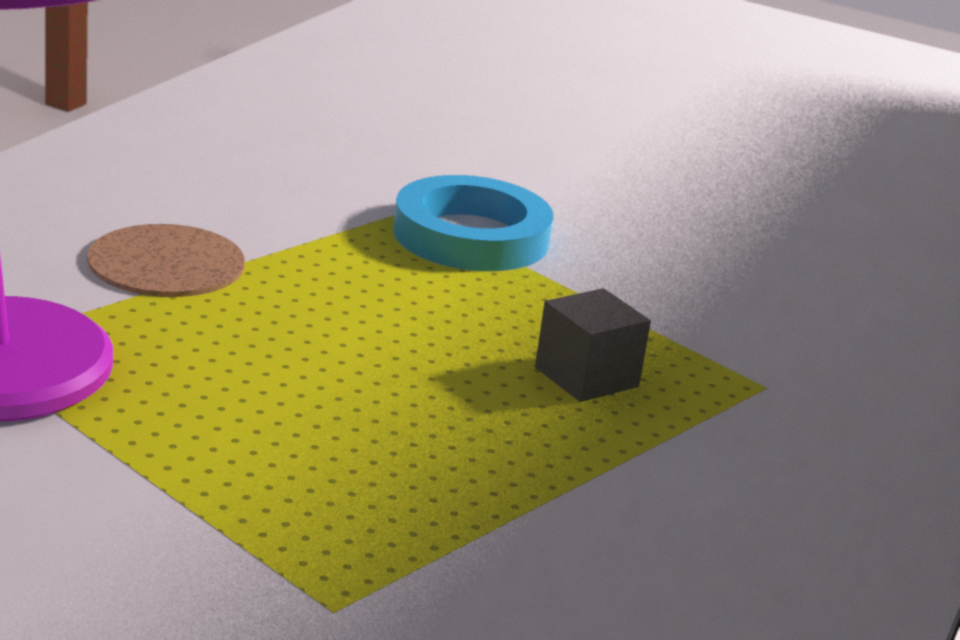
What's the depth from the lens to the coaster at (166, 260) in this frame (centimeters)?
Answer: 115.2
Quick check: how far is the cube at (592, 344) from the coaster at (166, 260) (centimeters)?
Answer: 30.6
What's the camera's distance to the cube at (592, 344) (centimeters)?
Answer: 103.8
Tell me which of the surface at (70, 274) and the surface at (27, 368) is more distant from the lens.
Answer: surface at (70, 274)
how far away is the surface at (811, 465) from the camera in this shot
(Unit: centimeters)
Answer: 102.1
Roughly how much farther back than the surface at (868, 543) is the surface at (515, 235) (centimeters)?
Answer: 25.2
